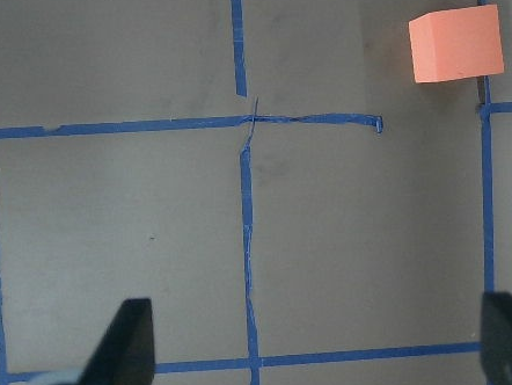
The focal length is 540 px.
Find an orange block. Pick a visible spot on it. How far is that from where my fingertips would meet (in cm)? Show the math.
Where the fingertips would meet: at (313, 308), depth ≈ 16.0 cm
Orange block: at (454, 43), depth ≈ 46.1 cm
Forward = object depth − fingertip depth = 46.1 − 16.0 = 30.1 cm
Right of the fingertips ≈ 14.4 cm
Down from the fingertips ≈ -11.9 cm
Total distance = √(forward² + right² + down²) = √(30.1² + 14.4² + (-11.9)²) = 35.4 cm
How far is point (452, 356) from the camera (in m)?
0.535
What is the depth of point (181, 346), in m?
0.524
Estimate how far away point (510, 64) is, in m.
0.523
